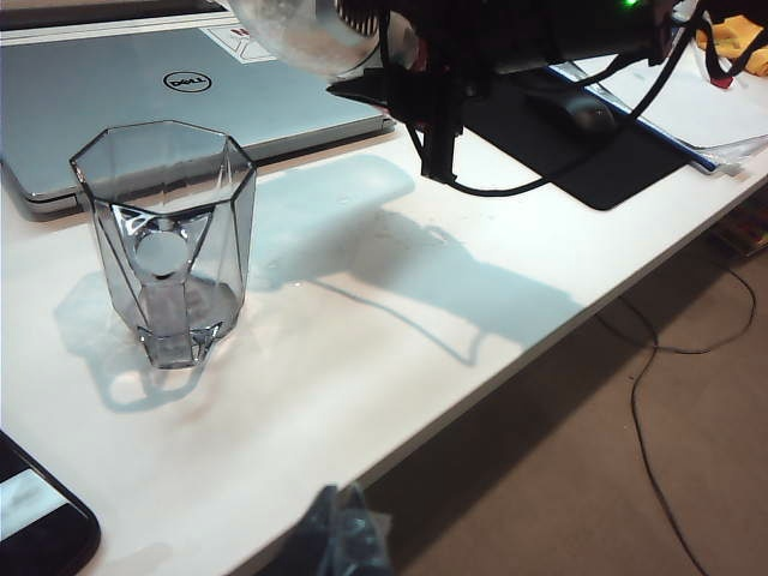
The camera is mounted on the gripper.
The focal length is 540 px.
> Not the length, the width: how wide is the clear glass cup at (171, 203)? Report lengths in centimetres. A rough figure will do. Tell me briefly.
Something like 7 cm.
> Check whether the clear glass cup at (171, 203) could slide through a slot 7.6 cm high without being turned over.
nope
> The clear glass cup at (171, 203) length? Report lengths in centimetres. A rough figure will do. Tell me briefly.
around 12 cm
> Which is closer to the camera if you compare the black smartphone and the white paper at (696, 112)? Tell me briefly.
Looks like the black smartphone.
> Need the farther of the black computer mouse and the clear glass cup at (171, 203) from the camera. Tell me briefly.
The black computer mouse is more distant.
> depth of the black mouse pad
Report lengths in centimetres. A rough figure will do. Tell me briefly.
58 cm, roughly.
